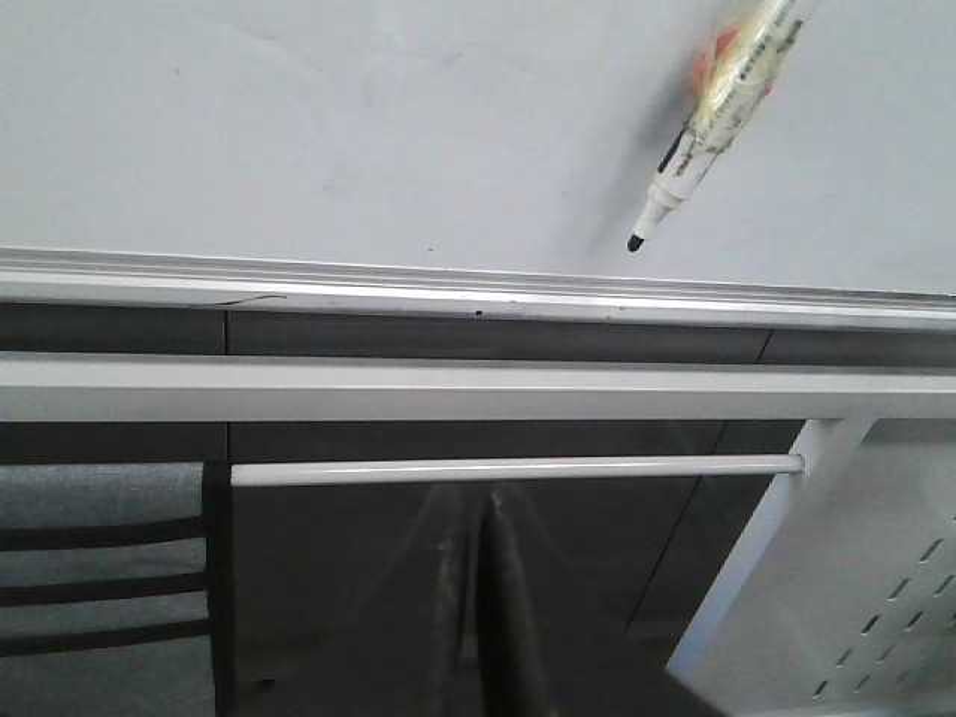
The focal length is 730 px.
**distance gripper fingertips→the marker pen at <738, 70> in cm?**
17.9

**Up or down, and how much, to bring the fingers in line with the whiteboard at <489, 135> in the wrist camera picture in cm?**
up: 4.6

**What is the depth gap between the gripper fingertips and the whiteboard at <489, 135>, along the approach direction only in cm?**
15.8

**What lateral correction lines the TCP up with the whiteboard at <489, 135> in cm?**
right: 0.6

